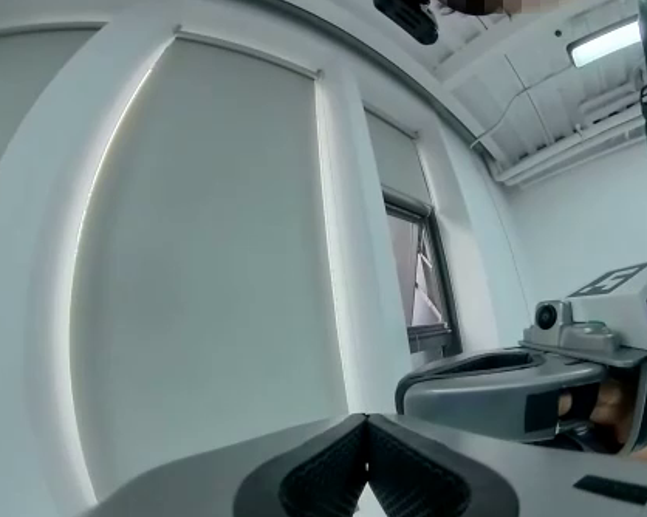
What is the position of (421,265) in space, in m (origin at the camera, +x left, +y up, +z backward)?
(-0.580, -0.029, -1.315)

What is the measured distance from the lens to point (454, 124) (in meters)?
1.610

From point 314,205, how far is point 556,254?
7.430ft

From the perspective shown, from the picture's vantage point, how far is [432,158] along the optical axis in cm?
136.4

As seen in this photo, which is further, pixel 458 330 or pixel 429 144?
pixel 429 144

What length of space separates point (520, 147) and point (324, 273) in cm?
244.1

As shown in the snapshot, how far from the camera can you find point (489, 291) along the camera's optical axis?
3.302ft

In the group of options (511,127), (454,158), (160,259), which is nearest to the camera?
(160,259)

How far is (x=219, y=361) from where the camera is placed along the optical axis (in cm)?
53.9

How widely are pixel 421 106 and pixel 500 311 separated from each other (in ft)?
4.430

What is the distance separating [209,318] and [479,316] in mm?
1203

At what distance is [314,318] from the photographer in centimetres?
70.3

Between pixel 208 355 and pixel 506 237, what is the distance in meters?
1.905

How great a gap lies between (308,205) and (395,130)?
0.968m

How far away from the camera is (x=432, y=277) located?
1.249m

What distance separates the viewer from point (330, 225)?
2.721ft

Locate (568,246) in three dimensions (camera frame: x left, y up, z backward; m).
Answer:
(-2.195, 0.227, -1.472)

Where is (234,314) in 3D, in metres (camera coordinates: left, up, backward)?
(0.238, -0.142, -0.600)

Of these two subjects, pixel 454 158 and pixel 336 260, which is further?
pixel 454 158

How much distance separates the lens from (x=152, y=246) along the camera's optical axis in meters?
0.559

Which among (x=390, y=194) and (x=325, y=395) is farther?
(x=390, y=194)

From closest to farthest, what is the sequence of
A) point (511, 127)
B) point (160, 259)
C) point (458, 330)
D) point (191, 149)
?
point (160, 259) → point (191, 149) → point (458, 330) → point (511, 127)

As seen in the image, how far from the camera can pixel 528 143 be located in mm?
1708
